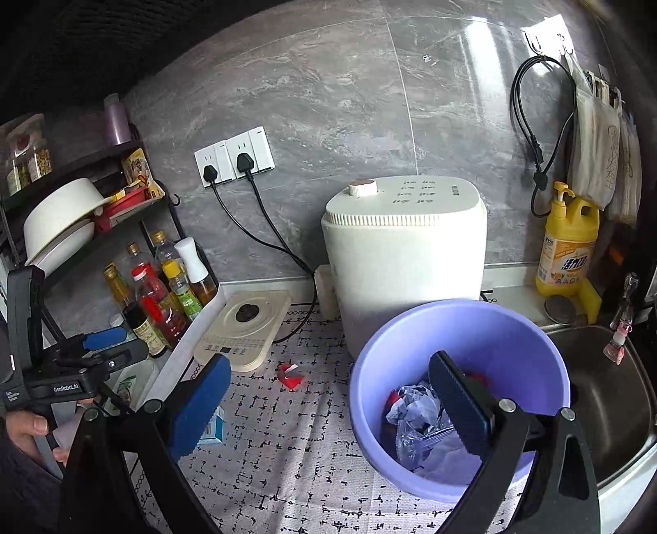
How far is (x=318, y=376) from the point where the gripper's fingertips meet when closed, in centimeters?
29.6

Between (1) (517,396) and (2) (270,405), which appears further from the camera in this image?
(2) (270,405)

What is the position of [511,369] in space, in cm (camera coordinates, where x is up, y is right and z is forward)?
(-9.4, 19.7, 20.6)

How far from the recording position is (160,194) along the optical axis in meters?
0.48

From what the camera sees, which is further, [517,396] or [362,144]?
[362,144]

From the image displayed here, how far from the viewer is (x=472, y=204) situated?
0.729 ft

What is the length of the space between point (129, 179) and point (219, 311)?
0.45m

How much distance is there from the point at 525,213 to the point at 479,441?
0.51 meters

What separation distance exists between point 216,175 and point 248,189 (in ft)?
0.26

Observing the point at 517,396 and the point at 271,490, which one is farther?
the point at 271,490

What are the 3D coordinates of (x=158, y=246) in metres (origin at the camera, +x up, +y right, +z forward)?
(0.087, -0.415, 0.514)

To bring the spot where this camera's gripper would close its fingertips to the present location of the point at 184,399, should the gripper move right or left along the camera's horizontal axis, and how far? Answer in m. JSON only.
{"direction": "left", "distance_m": 0.052}

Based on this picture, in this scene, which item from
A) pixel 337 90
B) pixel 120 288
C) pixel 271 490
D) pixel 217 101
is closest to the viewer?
pixel 271 490

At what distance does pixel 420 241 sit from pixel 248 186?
1.261 ft

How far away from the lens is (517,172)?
0.34 meters

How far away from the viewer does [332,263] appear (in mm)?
310

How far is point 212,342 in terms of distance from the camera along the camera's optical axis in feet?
1.57

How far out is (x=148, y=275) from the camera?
0.46m

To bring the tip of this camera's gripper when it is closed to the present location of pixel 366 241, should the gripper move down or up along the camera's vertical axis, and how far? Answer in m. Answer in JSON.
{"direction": "up", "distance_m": 0.077}

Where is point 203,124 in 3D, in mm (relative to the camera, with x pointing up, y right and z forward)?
(329, -261, 405)

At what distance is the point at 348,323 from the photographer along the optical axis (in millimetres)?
352

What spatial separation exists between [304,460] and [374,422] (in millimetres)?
128

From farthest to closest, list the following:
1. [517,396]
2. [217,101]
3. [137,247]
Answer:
[137,247]
[217,101]
[517,396]

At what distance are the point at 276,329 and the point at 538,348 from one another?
0.44m

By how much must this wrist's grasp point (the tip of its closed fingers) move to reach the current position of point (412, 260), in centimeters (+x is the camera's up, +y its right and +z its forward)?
(5.8, 8.3, 11.3)

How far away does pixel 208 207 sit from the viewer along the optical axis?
51.8cm

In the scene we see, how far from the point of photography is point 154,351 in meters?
0.49
